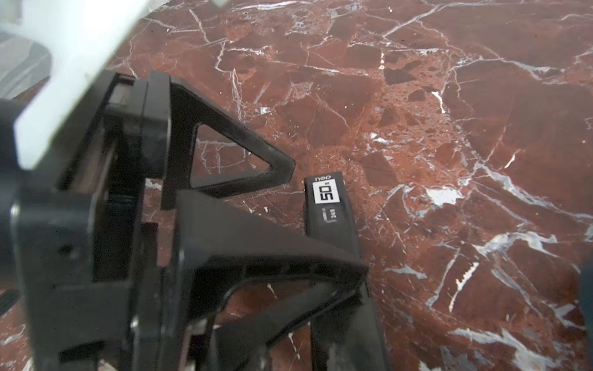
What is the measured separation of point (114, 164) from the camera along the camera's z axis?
9.3cm

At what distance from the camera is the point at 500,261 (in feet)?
0.53

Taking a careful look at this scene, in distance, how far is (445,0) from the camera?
1.120 feet

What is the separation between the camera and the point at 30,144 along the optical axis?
0.228 ft

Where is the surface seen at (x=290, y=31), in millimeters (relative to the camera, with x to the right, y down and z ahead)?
(-8, -180, 371)

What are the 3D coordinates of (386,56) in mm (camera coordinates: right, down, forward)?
(90, -120, 297)

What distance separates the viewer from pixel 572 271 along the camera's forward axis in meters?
0.15

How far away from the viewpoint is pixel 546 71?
241 mm

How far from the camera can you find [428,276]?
164mm

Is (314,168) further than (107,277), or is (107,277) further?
(314,168)

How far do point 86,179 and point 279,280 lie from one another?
0.06 metres

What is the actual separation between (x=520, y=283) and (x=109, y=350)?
7.28 inches

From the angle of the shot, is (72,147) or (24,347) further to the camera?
(24,347)

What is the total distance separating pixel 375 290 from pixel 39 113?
0.521 ft

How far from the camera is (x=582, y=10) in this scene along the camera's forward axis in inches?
11.02

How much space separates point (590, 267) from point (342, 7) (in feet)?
1.18

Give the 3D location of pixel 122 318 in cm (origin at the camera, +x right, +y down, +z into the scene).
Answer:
(-4.2, 3.1, 7.1)

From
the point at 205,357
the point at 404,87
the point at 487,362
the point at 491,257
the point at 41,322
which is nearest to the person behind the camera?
the point at 41,322

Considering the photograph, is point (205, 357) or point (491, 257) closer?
point (205, 357)

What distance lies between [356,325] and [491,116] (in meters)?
0.19

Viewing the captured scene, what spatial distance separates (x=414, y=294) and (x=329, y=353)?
92 mm

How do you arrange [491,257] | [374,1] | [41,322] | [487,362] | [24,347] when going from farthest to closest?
[374,1], [24,347], [491,257], [487,362], [41,322]

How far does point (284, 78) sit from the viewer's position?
0.31 metres
